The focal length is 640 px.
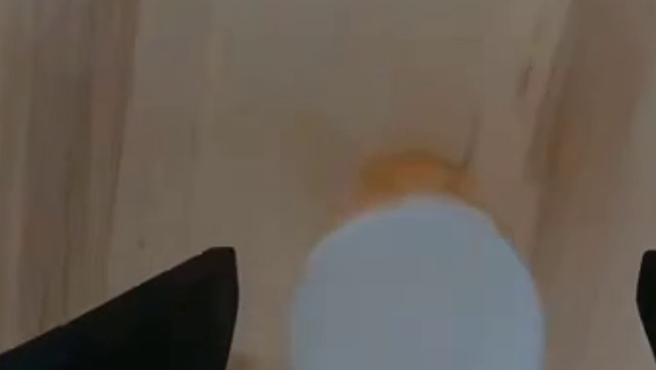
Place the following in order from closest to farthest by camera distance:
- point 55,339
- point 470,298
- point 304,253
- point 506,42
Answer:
point 55,339
point 470,298
point 506,42
point 304,253

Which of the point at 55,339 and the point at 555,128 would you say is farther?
the point at 555,128

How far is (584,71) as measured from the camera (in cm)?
15.8

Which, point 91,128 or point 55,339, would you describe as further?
point 91,128

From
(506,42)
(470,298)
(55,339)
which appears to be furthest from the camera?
(506,42)

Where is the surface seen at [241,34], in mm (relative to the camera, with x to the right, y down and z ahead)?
(-22, -39, 167)

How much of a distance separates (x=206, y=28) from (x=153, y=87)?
2.1cm

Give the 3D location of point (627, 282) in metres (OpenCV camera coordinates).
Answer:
(0.084, 0.028, 0.171)

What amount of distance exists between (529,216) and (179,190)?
0.316 ft

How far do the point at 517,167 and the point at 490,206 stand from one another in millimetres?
13

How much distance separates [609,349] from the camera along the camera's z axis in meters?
0.176

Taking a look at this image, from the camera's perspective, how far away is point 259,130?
0.566ft

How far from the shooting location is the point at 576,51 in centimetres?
15.8

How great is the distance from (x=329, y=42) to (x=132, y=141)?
60 millimetres

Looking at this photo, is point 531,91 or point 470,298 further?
point 531,91

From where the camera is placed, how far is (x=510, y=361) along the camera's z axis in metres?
0.104

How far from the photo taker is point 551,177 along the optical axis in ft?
0.545

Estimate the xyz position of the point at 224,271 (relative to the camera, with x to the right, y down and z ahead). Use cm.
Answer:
(-1.6, 1.3, 10.2)

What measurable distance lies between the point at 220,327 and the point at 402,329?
29mm

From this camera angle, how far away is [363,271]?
0.342 ft

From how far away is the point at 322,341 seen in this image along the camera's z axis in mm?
108

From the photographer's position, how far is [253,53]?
168 millimetres

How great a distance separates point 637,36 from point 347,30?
0.075 meters
